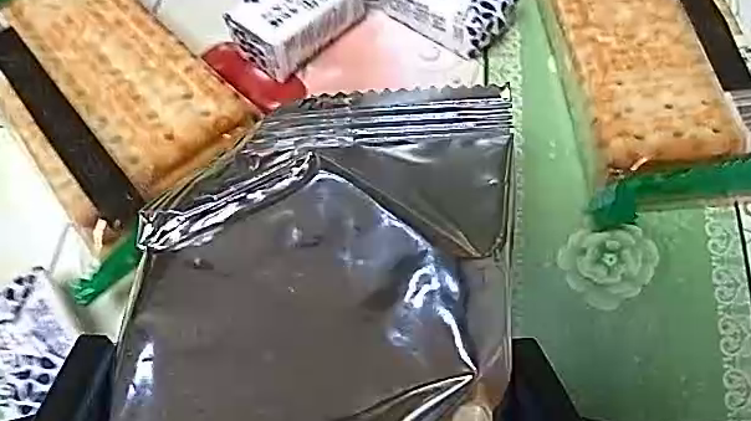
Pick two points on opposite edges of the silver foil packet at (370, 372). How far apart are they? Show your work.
Physical span ~ 5.7 cm
Edges: (114, 369), (508, 375)
Span in pixels = sqrt((508 - 114)**2 + (375 - 369)**2) = 394 px
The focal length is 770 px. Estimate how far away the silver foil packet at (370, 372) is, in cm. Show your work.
Distance = focal length * physical span / span in pixels = 770 * 5.7 / 394 = 11.1 cm
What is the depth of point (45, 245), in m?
0.175
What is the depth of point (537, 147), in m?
0.175
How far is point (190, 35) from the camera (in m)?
0.213
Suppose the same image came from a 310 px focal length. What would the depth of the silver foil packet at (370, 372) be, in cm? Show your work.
Distance = focal length * physical span / span in pixels = 310 * 5.7 / 394 = 4.5 cm
